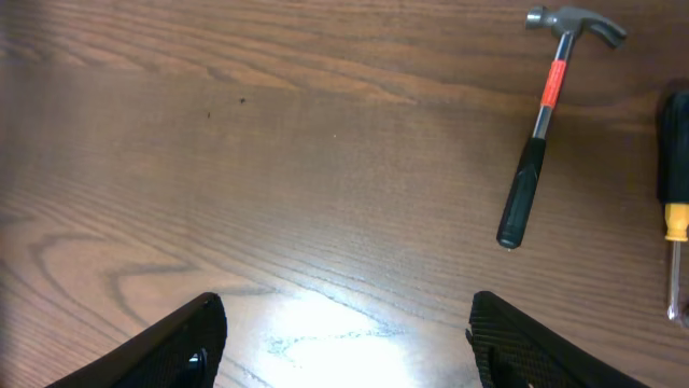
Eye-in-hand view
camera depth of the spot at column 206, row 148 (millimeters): 337
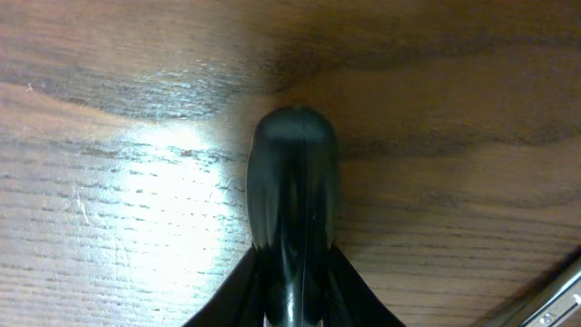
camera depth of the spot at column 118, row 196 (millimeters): 89
